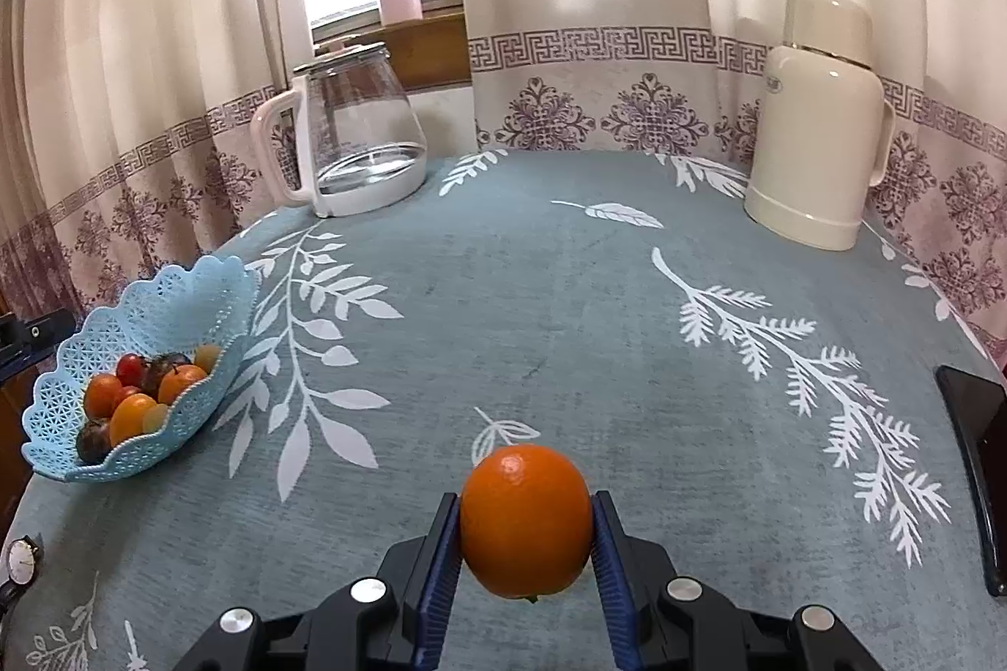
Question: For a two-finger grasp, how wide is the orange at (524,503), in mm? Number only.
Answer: 32

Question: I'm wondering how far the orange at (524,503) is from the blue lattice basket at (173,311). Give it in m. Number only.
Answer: 0.354

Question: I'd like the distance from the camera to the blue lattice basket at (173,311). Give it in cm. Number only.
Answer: 28.4

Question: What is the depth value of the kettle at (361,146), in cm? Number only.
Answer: 44.1

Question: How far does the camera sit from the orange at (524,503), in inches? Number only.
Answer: 4.0

